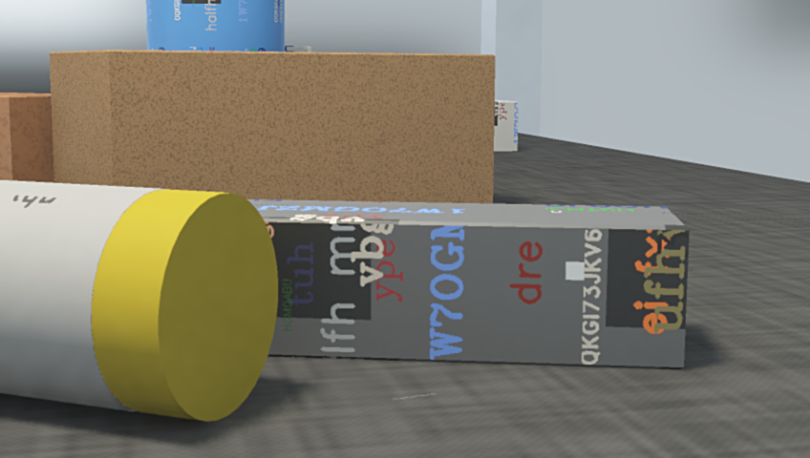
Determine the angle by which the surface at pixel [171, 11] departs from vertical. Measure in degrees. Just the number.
0
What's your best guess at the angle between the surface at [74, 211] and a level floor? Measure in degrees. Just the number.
33
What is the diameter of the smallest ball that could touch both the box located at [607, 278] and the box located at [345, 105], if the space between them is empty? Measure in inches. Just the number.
7
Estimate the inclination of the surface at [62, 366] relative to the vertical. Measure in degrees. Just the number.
27
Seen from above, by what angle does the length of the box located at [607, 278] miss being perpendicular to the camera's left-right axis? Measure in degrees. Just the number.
84
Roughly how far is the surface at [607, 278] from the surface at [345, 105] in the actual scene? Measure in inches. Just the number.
11
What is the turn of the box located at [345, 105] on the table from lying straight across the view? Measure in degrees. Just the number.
29
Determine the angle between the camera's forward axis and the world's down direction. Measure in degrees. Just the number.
82
